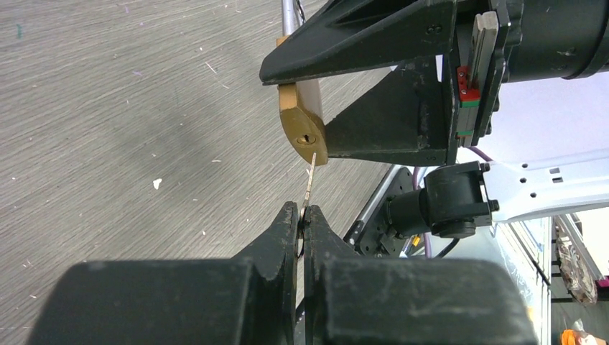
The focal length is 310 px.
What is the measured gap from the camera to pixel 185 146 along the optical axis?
1.020 feet

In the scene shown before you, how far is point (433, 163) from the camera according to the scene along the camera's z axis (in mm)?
179

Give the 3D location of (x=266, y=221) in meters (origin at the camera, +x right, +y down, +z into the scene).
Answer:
(-0.042, 0.051, 0.345)

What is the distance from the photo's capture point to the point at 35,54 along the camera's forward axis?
0.832 ft

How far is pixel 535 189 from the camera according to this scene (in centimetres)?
33.1

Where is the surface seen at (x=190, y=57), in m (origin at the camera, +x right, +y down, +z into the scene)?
(-0.127, -0.131, 0.346)

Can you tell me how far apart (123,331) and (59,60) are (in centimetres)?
32.3

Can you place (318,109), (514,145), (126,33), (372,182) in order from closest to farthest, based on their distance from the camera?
(318,109)
(126,33)
(372,182)
(514,145)

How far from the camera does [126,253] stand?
25.3 cm

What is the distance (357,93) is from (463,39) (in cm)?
40.6

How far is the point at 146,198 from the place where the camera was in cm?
27.5

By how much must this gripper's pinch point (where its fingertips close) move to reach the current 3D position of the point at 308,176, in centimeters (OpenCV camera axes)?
(0.8, -1.5, 25.4)

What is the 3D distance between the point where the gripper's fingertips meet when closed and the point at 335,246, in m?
0.06

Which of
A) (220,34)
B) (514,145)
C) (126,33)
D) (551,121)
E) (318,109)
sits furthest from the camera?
(514,145)

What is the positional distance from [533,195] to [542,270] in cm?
67.8

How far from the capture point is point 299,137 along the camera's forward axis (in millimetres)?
157

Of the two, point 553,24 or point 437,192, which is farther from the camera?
point 437,192

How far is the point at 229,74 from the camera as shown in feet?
1.22

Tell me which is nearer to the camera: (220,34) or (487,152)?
(220,34)

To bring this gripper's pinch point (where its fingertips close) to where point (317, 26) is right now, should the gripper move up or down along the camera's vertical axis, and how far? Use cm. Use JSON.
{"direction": "up", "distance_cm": 8.3}

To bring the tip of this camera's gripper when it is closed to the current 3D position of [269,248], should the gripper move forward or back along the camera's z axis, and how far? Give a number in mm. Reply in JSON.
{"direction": "back", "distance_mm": 60}

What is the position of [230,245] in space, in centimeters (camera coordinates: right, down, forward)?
(-7.3, 7.1, 31.0)

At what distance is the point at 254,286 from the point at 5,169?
27.8cm

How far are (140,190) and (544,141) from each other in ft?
2.27

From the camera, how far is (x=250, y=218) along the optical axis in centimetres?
33.2

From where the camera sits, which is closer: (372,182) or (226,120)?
(226,120)

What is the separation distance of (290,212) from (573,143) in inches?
26.44
